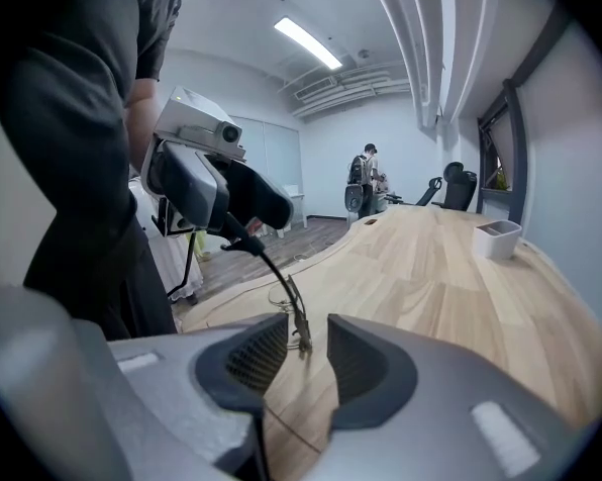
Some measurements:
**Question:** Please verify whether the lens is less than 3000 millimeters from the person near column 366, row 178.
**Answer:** yes

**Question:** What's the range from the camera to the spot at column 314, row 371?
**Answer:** 127 millimeters

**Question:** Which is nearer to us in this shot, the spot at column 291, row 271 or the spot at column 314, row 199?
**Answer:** the spot at column 291, row 271

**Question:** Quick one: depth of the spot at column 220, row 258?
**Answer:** 2256 millimeters

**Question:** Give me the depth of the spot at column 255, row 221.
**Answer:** 141 millimeters

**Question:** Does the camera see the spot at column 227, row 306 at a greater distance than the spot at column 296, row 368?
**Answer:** yes

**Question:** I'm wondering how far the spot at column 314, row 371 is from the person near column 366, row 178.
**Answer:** 2648 millimeters

